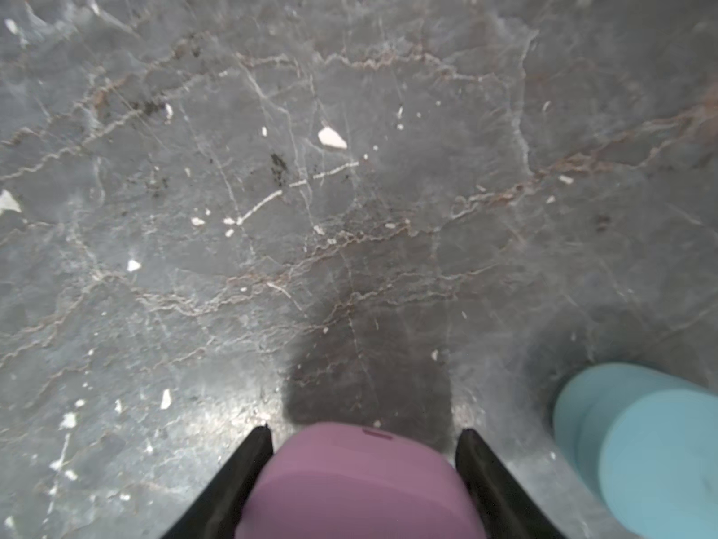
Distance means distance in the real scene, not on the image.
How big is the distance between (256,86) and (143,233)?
59 mm

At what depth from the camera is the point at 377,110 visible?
0.10 metres

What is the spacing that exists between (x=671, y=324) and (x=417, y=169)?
98mm

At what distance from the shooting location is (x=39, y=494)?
0.379 feet

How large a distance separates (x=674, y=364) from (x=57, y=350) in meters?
0.21

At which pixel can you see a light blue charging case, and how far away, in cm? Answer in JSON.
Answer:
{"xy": [680, 457], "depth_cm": 7.6}

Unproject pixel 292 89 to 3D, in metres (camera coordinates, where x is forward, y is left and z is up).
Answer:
(0.095, 0.021, 0.053)

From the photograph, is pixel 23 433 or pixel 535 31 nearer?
pixel 535 31

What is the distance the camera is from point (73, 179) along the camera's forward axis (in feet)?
0.33

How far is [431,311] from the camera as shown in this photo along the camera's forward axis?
10.1 centimetres

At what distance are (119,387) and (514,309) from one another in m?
0.14

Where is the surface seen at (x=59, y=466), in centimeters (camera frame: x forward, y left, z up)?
(11.4, 11.1, -6.9)

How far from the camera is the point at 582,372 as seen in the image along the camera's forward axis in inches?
3.79

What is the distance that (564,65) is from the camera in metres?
0.09

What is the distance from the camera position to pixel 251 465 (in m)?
0.07

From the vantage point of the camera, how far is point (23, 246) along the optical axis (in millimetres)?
105

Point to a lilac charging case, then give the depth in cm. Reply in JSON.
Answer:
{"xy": [357, 485], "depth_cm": 6.8}
